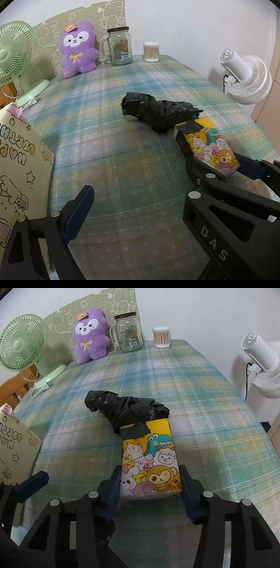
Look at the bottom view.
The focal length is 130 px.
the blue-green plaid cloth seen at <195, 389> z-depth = 204 mm
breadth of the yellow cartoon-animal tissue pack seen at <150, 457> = 47 mm
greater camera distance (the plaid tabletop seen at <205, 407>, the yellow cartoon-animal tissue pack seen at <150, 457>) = The plaid tabletop
